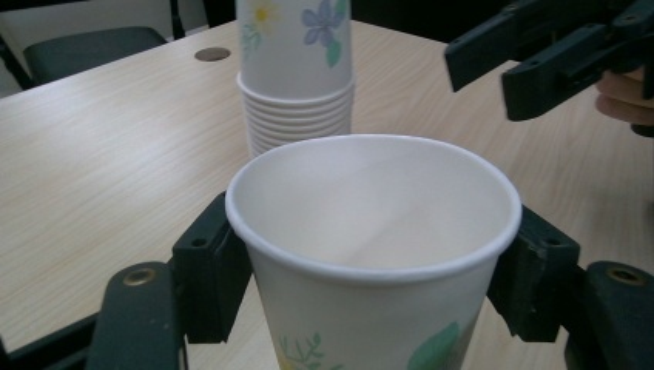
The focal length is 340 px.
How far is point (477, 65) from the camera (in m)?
0.173
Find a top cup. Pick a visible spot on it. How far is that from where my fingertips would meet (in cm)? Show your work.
Where the fingertips would meet: at (355, 207), depth ≈ 11.4 cm
Top cup: at (296, 57), depth ≈ 17.0 cm
Ahead = object depth − fingertip depth = 17.0 − 11.4 = 5.6 cm
Right of the fingertips ≈ -2.5 cm
Down from the fingertips ≈ -7.2 cm
Total distance = √(ahead² + right² + down²) = √(5.6² + (-2.5)² + (-7.2)²) = 9.5 cm
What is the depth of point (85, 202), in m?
0.261
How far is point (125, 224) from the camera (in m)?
0.246
